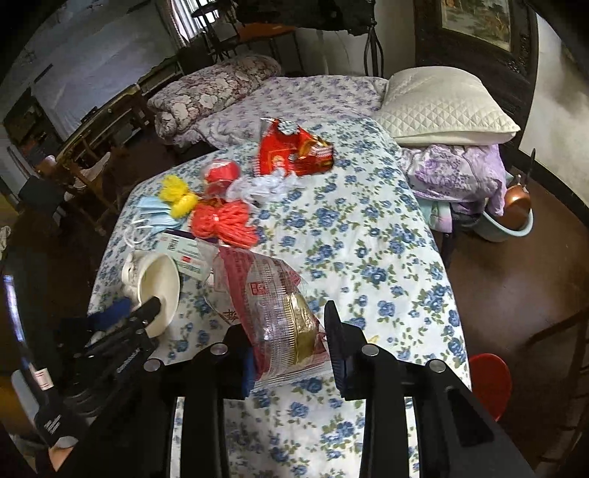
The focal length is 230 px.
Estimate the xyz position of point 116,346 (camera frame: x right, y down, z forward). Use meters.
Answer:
(-0.118, 0.063, 0.104)

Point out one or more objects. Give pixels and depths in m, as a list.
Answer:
- red snack wrapper [272, 309]: 0.094 m

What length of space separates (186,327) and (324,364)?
149 mm

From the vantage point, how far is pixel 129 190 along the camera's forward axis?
1310mm

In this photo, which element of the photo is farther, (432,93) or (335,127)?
(432,93)

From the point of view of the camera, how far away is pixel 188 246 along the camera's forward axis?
0.728 ft

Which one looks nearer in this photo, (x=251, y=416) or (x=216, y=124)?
(x=251, y=416)

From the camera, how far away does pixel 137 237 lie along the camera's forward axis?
297mm

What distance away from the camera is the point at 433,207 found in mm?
431

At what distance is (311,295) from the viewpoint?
0.192 meters

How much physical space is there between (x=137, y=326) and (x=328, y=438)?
16.8cm

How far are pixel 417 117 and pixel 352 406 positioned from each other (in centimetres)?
51.9

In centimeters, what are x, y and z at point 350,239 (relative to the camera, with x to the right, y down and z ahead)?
(5.2, -1.0, 21.2)

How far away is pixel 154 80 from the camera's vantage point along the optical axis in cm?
199.5

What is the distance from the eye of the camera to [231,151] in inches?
13.85

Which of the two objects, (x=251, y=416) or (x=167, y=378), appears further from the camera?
(x=251, y=416)

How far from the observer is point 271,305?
0.309 feet

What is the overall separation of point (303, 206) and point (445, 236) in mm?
437
